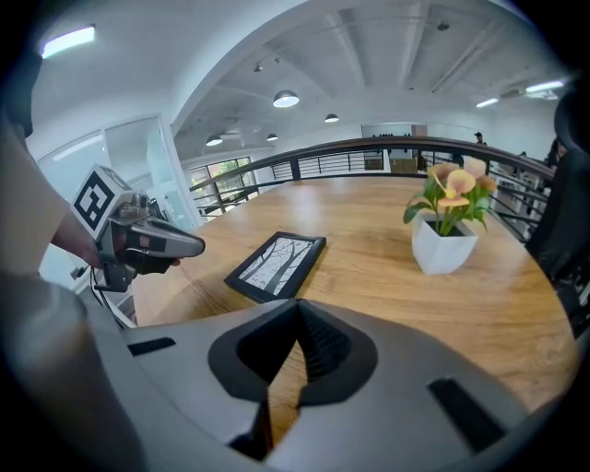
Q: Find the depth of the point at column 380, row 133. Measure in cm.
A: 445.3 cm
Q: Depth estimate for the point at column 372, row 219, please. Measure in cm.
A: 30.0 cm
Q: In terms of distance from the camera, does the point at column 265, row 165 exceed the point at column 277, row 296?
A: Yes
